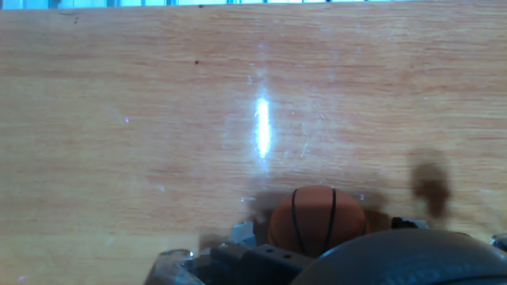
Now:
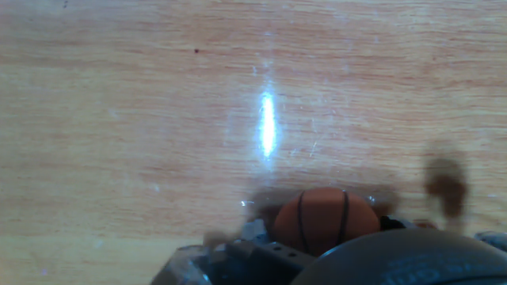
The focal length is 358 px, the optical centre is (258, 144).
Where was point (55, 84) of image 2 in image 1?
[67, 94]
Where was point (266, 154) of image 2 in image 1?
[262, 156]
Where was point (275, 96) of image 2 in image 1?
[269, 103]
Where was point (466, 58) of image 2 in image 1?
[440, 66]
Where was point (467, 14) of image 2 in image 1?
[441, 26]
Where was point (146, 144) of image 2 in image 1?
[151, 148]
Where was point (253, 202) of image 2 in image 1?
[250, 200]
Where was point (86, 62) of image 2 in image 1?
[96, 74]
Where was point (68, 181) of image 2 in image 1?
[80, 184]
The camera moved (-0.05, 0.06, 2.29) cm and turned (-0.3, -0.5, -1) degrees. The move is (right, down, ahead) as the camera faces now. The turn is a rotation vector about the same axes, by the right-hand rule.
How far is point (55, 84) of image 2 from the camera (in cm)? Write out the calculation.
In image 1: (67, 94)
Lens distortion: small
Without the rotation = (67, 94) rotated by (0.3, 0.5, 1) degrees = (72, 89)
Disparity in x = 72 - 55 = 17 px
Pixels from centre = 72 - 258 = -186 px
Depth = (focal length * move right - pixels from centre * move ahead) / disparity = (358 * (-0.05) - (-186) * 2.29) / 17 = (-17.9 - (-425.94)) / 17 = 408.04 / 17 = 24.0 cm
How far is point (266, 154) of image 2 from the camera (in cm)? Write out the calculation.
In image 1: (262, 156)
Lens distortion: small
Without the rotation = (262, 156) rotated by (0.3, 0.5, 1) degrees = (265, 154)
Disparity in x = 265 - 266 = -1 px, too small to triangulate
Estimated depth ~ 23.3 cm
